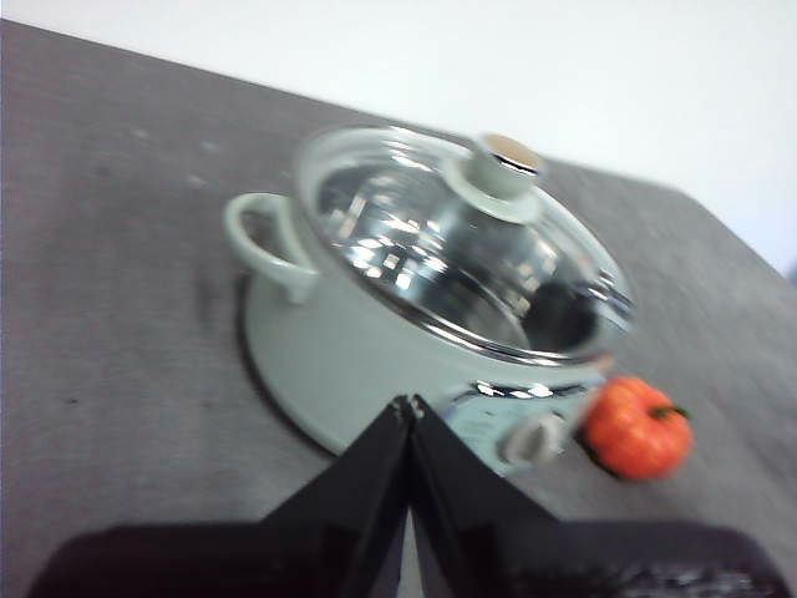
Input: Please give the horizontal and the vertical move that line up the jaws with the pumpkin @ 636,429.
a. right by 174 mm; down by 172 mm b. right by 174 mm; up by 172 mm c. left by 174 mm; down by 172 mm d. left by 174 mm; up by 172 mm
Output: a
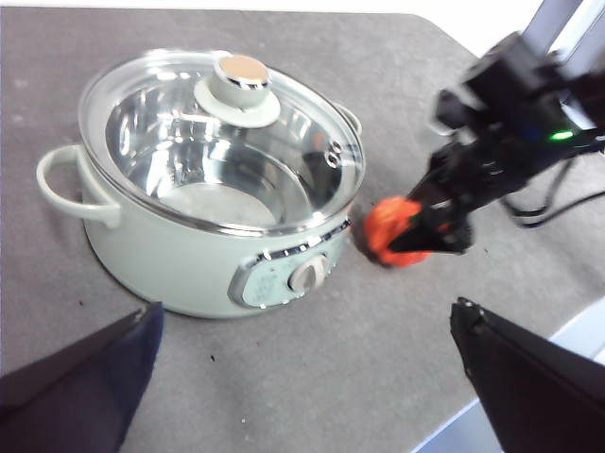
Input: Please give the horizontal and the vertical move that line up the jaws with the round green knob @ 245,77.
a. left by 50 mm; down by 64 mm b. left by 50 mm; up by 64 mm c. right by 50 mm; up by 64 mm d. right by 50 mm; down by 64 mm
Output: b
